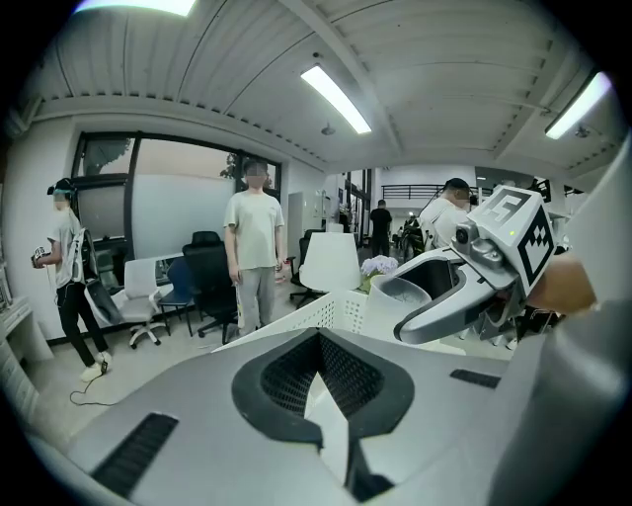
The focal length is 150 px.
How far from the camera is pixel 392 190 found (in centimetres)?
562.0

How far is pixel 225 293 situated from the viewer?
5.008 ft

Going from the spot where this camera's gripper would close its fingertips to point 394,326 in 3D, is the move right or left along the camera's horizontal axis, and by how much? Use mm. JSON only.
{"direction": "right", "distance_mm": 64}

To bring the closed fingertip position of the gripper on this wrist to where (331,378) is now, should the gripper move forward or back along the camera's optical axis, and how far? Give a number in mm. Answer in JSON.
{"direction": "back", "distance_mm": 26}

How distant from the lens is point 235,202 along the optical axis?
103.2 centimetres

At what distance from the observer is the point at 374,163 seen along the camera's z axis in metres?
2.859

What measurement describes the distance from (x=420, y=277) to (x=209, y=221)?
2.727 metres

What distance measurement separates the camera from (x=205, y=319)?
5.260 feet

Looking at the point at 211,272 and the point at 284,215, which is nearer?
the point at 211,272

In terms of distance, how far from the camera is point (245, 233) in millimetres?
1090

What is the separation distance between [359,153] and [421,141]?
130.7cm

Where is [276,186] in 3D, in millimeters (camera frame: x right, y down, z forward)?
(-826, -1489, 2963)

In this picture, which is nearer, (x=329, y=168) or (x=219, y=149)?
(x=219, y=149)

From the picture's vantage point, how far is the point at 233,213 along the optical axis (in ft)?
3.362

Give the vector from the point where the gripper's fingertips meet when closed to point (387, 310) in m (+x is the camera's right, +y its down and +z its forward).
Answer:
(0.059, -0.002, 0.017)

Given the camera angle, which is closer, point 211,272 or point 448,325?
point 448,325

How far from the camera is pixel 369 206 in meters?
5.781

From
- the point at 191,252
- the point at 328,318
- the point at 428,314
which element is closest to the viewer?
the point at 428,314

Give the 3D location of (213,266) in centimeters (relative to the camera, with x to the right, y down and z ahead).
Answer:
(-115.8, 11.6, 150.8)

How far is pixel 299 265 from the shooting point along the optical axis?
2683mm

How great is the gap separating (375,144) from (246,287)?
3.284 metres

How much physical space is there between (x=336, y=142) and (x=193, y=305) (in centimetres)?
378.5

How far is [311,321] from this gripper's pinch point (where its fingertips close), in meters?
0.235

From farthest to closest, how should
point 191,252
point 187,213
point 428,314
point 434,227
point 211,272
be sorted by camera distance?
point 187,213 → point 211,272 → point 191,252 → point 434,227 → point 428,314

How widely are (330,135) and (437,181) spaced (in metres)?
5.003

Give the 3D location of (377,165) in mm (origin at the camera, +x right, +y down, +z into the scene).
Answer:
(1366, -2002, 2870)

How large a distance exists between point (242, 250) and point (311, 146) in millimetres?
2826
